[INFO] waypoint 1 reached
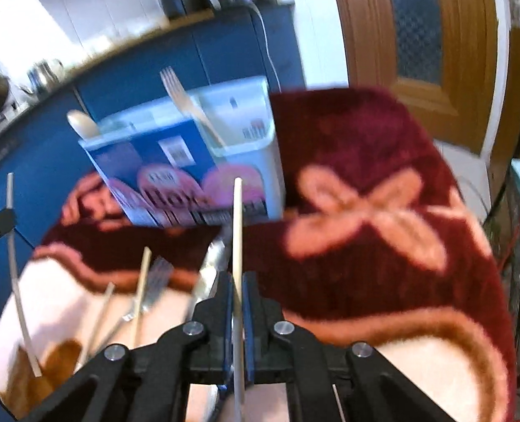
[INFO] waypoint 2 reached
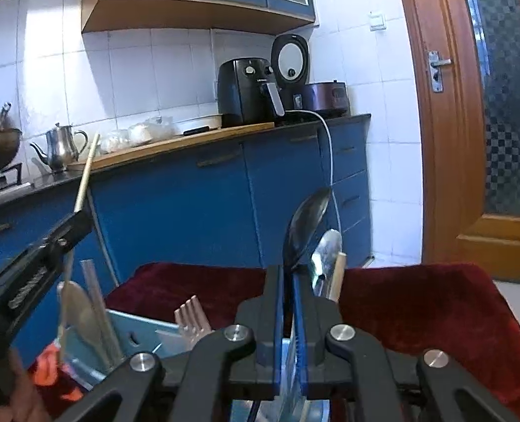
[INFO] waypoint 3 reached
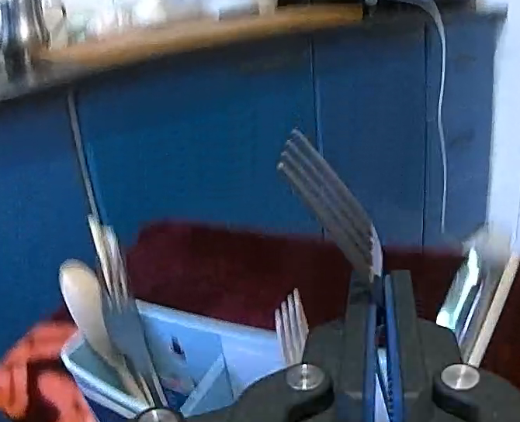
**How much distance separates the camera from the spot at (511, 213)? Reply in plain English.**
Somewhere near 1.468m.

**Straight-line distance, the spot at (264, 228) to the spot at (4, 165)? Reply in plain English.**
0.503m

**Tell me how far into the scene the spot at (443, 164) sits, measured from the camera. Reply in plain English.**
Its depth is about 1.268m.

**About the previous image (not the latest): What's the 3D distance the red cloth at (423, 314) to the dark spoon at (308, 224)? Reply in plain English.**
0.273m

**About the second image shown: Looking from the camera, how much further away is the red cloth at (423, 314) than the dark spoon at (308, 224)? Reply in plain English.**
0.183m farther.

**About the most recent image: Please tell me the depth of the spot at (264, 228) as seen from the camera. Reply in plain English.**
Roughly 0.930m.

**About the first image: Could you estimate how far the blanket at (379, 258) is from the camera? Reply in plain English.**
Around 0.182m.

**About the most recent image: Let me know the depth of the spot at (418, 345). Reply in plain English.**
Maybe 0.087m.

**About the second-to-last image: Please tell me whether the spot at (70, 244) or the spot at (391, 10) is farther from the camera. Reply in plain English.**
Probably the spot at (391, 10).

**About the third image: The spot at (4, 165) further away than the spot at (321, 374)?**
Yes

